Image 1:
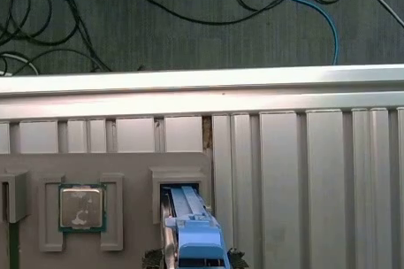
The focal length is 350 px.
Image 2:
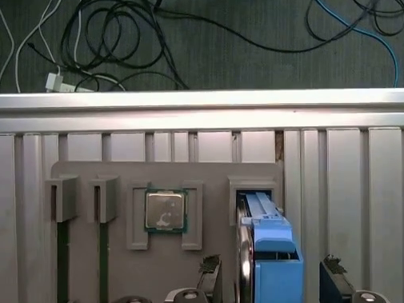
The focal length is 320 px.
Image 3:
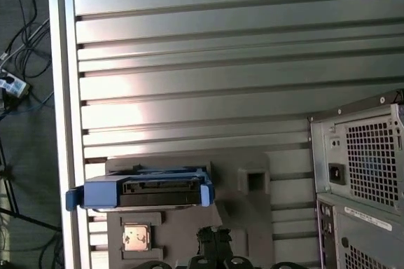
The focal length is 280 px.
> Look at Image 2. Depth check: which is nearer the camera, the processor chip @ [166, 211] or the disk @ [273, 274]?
The disk
